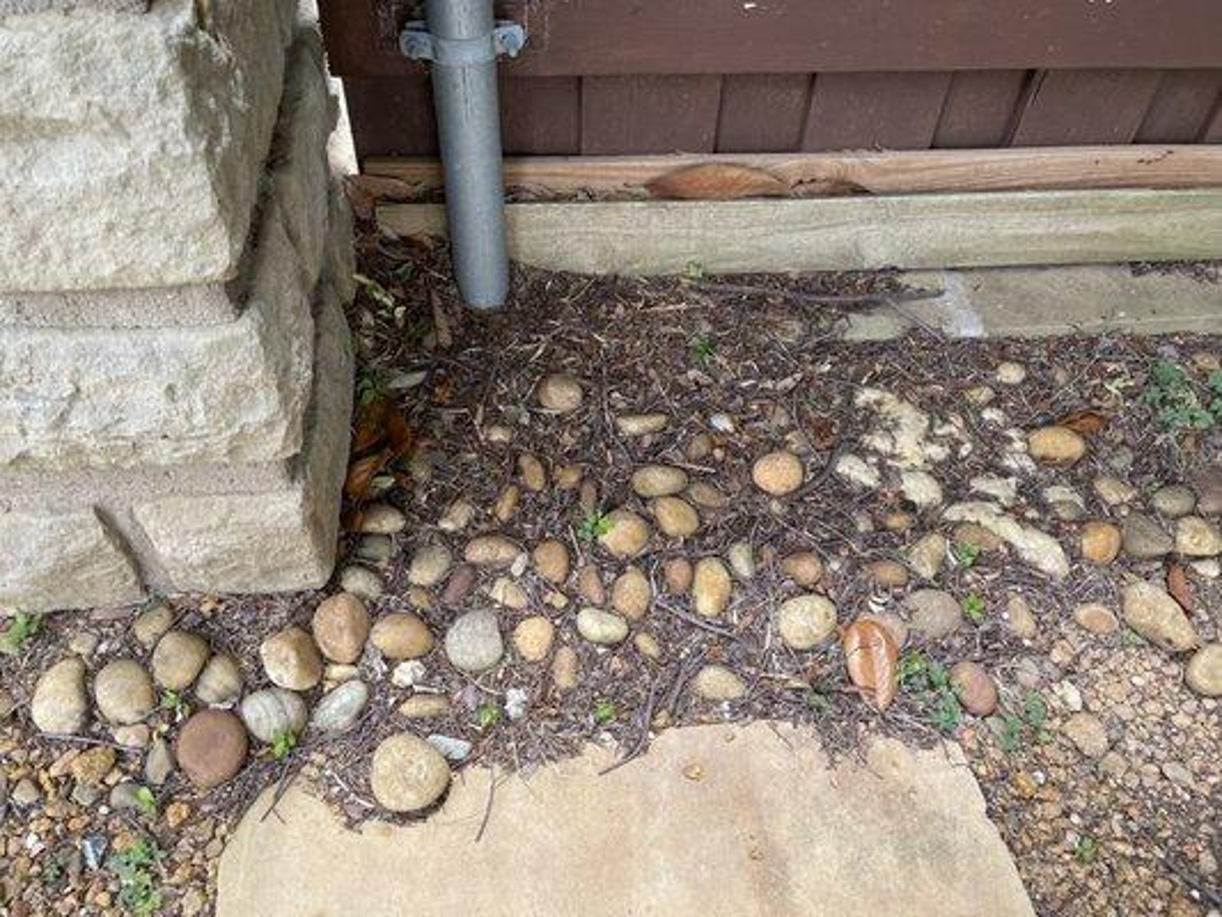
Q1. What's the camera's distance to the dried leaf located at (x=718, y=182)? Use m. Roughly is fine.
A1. It's about 1.45 m away.

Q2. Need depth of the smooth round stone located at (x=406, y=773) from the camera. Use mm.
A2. About 1184 mm from the camera.

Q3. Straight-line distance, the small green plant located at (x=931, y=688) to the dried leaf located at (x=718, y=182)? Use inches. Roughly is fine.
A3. That's roughly 19 in.

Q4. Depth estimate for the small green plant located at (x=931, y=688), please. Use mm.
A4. Looks like 1259 mm.

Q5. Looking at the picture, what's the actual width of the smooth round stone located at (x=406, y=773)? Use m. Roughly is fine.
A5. Best guess: 0.06 m.

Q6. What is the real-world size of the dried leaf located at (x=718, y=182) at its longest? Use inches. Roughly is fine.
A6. Looks like 5 in.

